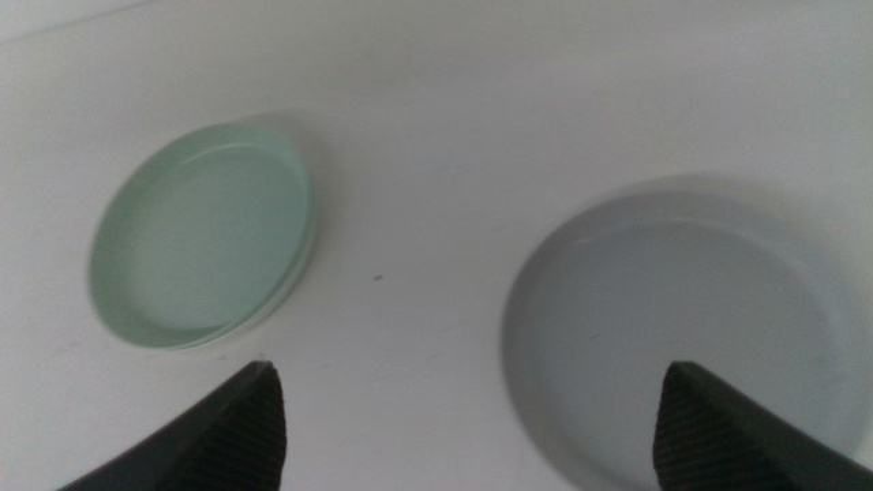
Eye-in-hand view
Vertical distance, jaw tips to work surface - 23.1 centimetres.
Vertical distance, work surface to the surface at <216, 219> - 0.0 centimetres.
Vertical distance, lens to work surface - 34.8 centimetres.
